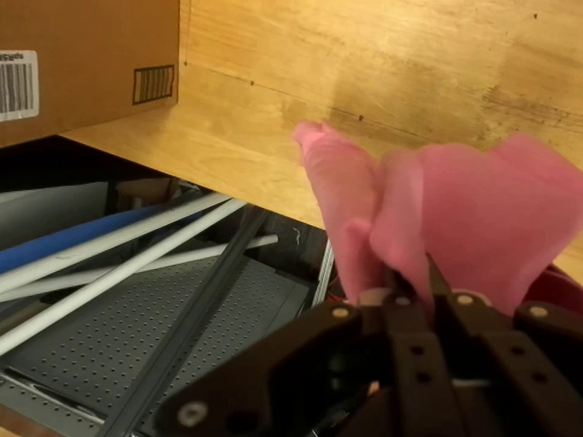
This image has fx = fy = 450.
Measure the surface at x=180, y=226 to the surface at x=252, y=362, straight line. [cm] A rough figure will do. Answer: 114
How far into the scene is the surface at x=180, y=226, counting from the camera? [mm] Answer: 1204
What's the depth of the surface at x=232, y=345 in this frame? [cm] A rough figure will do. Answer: 114
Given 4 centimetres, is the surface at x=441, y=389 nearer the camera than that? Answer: no
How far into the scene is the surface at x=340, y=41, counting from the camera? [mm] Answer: 475
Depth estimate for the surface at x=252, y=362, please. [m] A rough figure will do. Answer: 0.10
